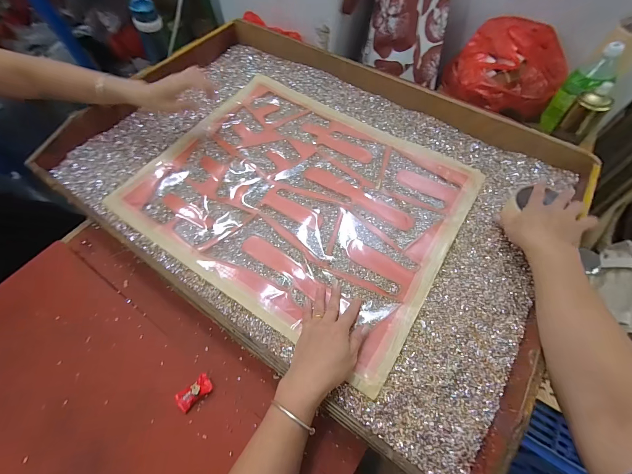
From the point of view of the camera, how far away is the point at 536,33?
2.370 ft

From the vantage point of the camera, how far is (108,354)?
41.7 centimetres

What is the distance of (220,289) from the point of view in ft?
1.468

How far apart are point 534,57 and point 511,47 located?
0.204 feet

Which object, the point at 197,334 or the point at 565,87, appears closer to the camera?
the point at 197,334

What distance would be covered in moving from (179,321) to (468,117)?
0.663 m

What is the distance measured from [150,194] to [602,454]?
2.325ft

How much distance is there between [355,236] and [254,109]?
404 millimetres

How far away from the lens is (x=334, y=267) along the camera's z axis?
46.9cm

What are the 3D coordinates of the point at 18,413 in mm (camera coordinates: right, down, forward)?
(-403, 239, 381)

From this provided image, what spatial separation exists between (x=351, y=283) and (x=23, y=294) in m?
0.525

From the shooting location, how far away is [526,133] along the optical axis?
0.538 meters

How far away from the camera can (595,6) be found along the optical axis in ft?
2.622

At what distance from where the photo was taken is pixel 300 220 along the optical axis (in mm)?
517

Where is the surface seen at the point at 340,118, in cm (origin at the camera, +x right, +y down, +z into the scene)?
(5.8, -27.5, 65.1)

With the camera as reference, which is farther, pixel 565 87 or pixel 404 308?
pixel 565 87

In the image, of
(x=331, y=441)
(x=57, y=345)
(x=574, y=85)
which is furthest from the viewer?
(x=574, y=85)

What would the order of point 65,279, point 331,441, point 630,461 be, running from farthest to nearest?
point 65,279
point 331,441
point 630,461

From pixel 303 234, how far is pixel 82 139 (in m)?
0.517

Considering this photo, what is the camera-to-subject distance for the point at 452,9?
890 mm

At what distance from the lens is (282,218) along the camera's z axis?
1.695ft

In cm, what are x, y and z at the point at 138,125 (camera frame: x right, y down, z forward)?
(-39.9, -25.0, 63.3)

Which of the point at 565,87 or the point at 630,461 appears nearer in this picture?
the point at 630,461
